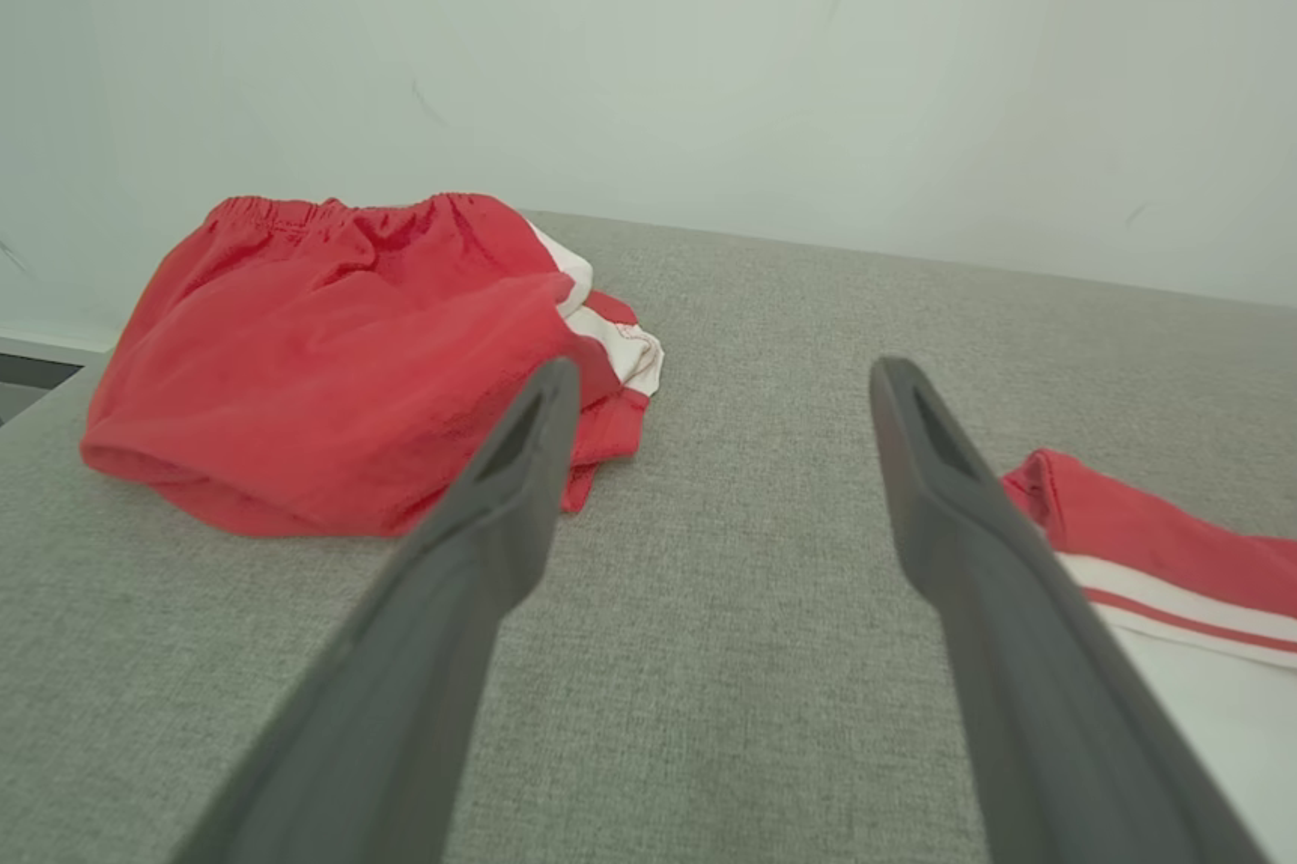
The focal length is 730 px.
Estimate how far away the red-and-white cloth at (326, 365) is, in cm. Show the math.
Physical size ≈ 21.1 cm
Edges: (108, 368), (661, 361)
Size in pixels = √((661 - 108)² + (368 - 361)²) = 553 px
Distance from the camera = focal length × physical size / size in pixels = 730 × 21.1 / 553 = 27.9 cm
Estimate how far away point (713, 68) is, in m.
0.544
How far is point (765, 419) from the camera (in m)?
0.277
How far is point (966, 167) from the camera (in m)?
0.563
